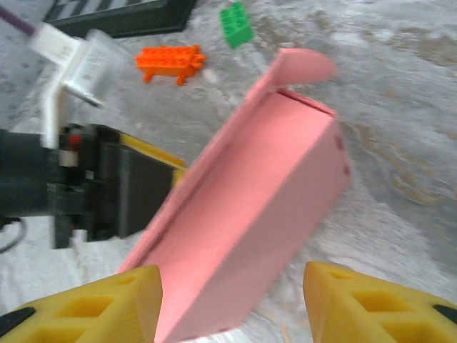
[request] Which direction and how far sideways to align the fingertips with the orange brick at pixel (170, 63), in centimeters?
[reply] Roughly 7.5cm left for the orange brick at pixel (170, 63).
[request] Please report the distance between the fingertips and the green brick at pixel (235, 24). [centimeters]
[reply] Distance is 31.0cm.
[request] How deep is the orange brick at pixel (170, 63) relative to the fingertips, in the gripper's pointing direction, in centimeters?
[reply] Close to 30.8cm.
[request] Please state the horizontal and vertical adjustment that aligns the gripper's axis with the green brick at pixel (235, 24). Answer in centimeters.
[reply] To center the green brick at pixel (235, 24) on the tool axis, the gripper moves 0.8cm right and 8.9cm up.
